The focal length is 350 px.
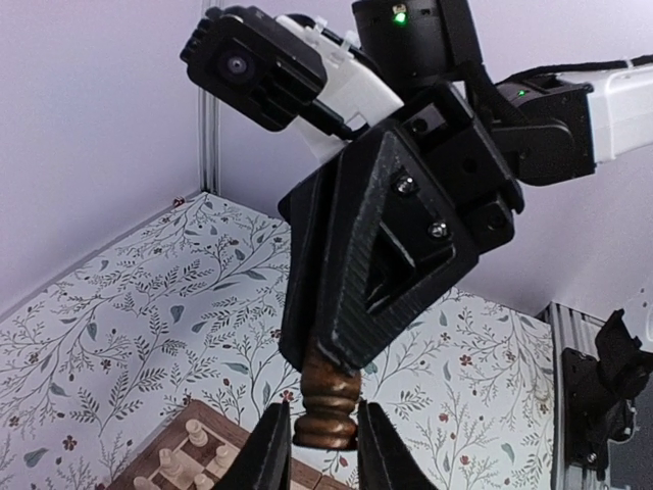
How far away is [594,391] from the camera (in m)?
0.318

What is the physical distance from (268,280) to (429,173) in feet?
1.306

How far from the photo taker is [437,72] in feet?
0.554

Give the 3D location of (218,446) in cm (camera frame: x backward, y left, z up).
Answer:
(-26.5, 9.4, -18.5)

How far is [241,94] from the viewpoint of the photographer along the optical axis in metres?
0.126

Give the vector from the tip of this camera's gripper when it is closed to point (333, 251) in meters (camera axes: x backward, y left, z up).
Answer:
(-0.005, -0.002, 0.048)

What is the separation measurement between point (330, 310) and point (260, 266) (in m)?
0.445

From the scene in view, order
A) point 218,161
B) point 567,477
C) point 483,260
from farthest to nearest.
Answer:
point 218,161 → point 483,260 → point 567,477

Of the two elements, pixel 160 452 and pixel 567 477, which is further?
pixel 567 477

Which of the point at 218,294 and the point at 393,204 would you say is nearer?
the point at 393,204

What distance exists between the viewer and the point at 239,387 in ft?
1.141

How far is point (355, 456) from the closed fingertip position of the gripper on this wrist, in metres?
0.262

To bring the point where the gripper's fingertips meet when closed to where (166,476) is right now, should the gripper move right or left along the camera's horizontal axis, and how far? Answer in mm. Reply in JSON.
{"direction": "left", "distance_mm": 135}

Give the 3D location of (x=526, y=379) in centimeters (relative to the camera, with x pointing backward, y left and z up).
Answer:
(-39.1, -27.6, -18.9)

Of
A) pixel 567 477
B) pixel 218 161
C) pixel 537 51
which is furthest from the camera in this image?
pixel 218 161

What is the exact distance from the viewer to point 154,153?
1.893 feet

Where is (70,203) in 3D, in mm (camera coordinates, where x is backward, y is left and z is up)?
(-443, 394, 56)

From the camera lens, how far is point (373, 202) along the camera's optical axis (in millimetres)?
107

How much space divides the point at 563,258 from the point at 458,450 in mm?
380

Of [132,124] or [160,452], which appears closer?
[160,452]

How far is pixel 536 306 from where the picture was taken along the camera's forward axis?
21.98 inches

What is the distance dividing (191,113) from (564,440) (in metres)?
0.811

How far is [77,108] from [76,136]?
0.042 metres

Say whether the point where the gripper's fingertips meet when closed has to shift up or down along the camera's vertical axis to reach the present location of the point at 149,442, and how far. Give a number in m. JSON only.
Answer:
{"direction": "down", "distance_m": 0.147}

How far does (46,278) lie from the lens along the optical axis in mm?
425

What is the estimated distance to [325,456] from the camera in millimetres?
295

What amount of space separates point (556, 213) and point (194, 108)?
0.686m
